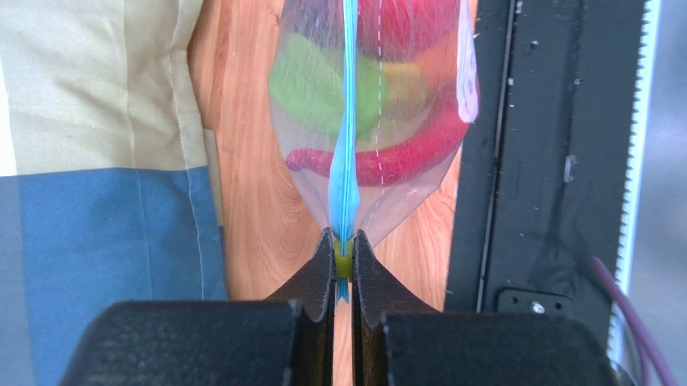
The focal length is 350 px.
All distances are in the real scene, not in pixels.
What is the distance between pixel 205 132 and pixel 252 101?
60 mm

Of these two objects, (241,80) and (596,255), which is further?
(241,80)

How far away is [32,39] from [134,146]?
9.9 centimetres

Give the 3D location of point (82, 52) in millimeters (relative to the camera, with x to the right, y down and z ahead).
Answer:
(-209, -113, 271)

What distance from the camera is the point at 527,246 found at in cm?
34.0

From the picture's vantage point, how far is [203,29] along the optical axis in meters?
0.38

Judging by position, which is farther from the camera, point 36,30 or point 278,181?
point 278,181

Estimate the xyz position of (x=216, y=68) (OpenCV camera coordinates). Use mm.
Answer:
(-144, -140, 379)

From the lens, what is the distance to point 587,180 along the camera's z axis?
1.095 ft

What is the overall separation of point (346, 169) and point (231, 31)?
319 millimetres

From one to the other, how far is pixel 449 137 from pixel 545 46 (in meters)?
0.23

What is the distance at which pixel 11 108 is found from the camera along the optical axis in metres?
0.25

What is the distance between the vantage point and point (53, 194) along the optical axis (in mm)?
251

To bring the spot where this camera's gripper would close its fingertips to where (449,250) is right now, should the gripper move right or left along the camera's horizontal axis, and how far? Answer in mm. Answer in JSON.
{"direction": "right", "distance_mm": 103}

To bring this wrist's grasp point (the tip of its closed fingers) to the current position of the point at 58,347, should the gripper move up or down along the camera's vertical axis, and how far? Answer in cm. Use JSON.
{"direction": "down", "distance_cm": 8.4}

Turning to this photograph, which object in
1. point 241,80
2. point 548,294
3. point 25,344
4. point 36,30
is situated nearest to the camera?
point 25,344

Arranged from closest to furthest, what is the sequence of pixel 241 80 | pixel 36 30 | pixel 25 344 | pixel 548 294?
pixel 25 344, pixel 36 30, pixel 548 294, pixel 241 80

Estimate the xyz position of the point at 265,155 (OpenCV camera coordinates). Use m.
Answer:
(-0.088, -0.043, 0.372)

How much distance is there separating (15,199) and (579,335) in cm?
33.1

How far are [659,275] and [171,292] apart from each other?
442mm

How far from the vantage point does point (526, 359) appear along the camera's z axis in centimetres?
3.0

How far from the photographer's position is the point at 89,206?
260 mm

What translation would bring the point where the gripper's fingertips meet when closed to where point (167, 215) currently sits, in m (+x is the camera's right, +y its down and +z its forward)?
(-0.155, -0.002, 0.150)

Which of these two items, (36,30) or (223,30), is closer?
(36,30)

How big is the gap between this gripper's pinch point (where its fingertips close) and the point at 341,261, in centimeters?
3.3

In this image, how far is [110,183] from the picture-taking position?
269 millimetres

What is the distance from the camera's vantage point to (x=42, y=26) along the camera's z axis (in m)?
0.26
